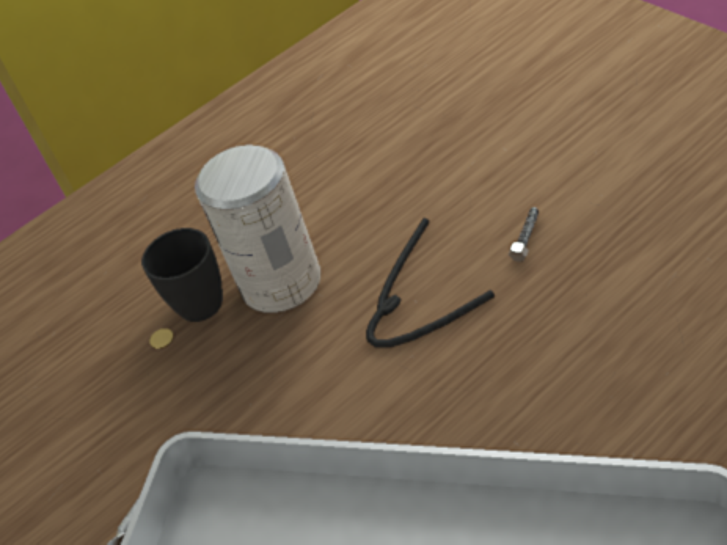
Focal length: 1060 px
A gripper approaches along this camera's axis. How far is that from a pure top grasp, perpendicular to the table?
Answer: about 44 degrees
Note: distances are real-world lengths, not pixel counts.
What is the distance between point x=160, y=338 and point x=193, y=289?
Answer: about 5.8 cm
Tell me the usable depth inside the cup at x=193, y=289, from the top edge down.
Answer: about 5.8 cm
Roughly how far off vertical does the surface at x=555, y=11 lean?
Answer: about 90 degrees
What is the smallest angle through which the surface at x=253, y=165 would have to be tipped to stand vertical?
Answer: about 90 degrees
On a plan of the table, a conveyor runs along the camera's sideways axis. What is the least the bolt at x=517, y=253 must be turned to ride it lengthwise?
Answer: about 68 degrees
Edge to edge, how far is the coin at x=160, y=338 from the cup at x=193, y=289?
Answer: about 1.3 cm
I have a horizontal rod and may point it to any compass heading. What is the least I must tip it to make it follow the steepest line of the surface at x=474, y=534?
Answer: about 0 degrees
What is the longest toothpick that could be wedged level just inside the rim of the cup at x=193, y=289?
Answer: about 5.0 cm
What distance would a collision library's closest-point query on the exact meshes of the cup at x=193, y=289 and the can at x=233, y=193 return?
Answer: about 0.7 cm
